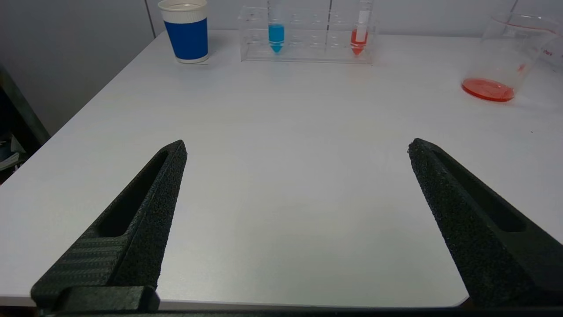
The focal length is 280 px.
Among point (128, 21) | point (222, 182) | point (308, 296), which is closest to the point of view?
point (308, 296)

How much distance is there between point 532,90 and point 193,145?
1.732 feet

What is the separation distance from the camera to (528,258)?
0.217 feet

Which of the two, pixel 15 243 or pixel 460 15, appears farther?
pixel 460 15

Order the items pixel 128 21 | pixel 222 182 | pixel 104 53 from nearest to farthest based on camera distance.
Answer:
pixel 222 182 → pixel 128 21 → pixel 104 53

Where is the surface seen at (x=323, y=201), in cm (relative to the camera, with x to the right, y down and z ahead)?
(4.3, 4.4, 27.4)

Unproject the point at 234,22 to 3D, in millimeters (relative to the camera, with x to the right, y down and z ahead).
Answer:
(-102, -307, 649)

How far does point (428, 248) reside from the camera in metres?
0.238

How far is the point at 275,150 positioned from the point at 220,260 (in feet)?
0.467

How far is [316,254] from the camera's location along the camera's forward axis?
233 mm

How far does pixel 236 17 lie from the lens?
0.642 m

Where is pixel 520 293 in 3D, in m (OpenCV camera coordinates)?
(0.055, 0.031, 0.064)

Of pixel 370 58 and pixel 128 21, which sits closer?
pixel 370 58

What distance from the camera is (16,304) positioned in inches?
8.28

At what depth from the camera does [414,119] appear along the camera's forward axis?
383mm

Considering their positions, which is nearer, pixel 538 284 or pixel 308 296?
pixel 538 284

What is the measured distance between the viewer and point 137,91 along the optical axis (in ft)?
1.414

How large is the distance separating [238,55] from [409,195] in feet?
1.322

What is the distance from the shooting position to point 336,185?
0.290 m

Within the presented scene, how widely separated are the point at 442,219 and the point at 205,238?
19.5cm

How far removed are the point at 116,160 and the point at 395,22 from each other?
628mm

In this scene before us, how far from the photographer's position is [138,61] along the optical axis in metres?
0.516

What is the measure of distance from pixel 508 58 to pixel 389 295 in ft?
1.270
